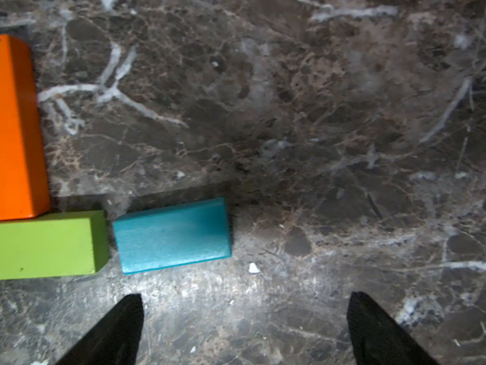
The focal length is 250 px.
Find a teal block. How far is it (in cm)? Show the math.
Pixel: (176, 235)
Opposite edges: (117, 245), (228, 226)
Apparent span = sqrt((228 - 117)**2 + (245 - 226)**2) = 113 px
Actual span ~ 6.1 cm
Distance = focal length * actual span / apparent span = 250 * 6.1 / 113 = 13.5 cm
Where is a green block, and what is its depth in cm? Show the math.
Pixel: (55, 245)
Opposite edges: (42, 215), (47, 276)
Apparent span = sqrt((47 - 42)**2 + (276 - 215)**2) = 61 px
Actual span ~ 3.1 cm
Distance = focal length * actual span / apparent span = 250 * 3.1 / 61 = 12.7 cm
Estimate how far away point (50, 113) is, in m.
0.14
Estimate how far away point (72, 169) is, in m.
0.15
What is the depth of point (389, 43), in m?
0.14
